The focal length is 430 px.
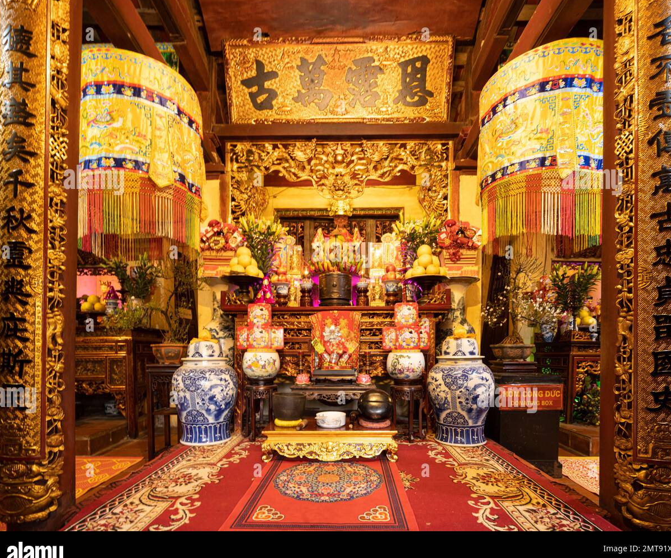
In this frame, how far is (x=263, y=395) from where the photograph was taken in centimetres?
358

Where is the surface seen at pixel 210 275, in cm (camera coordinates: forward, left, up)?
(430, 125, 4)

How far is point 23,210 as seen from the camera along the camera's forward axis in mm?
1855

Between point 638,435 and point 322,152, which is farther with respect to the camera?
point 322,152

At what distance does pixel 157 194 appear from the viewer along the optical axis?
254 cm

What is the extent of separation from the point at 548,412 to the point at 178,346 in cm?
307

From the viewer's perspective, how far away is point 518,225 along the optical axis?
2.46 meters

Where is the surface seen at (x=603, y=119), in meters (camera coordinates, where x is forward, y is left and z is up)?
(2.10, -1.33, 0.79)

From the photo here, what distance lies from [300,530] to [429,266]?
2.55 metres

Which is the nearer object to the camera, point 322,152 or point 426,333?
point 426,333

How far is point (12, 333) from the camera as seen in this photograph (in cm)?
183

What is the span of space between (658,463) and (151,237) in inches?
132

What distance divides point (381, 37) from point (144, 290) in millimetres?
4018

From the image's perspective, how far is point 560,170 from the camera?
230 centimetres

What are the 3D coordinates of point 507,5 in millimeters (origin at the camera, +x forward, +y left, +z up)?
(3147, -1275, 2029)

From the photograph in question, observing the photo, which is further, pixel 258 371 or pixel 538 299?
pixel 538 299

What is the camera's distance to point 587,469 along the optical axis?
10.6 feet

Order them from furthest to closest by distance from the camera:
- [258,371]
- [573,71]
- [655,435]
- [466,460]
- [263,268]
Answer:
1. [263,268]
2. [258,371]
3. [466,460]
4. [573,71]
5. [655,435]

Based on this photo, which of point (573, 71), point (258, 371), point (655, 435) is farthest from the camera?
point (258, 371)

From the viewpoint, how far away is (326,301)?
4.28m

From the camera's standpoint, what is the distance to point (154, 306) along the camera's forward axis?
204 inches

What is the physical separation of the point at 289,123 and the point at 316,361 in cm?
279

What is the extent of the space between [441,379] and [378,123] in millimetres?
3086
